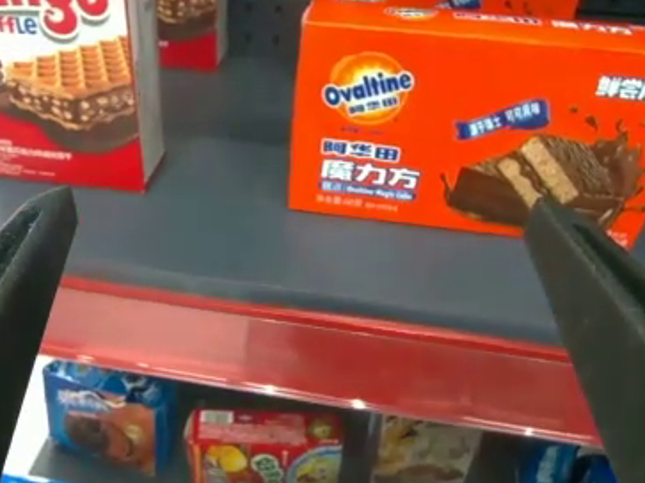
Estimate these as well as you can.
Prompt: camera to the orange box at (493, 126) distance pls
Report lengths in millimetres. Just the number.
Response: 271

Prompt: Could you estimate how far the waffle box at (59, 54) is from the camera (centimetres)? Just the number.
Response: 26.7

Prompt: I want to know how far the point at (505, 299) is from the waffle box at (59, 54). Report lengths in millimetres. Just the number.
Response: 236

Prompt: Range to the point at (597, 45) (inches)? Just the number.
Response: 9.8

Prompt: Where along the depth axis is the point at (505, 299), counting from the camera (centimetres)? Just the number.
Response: 26.7

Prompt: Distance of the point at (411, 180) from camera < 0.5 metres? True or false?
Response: True

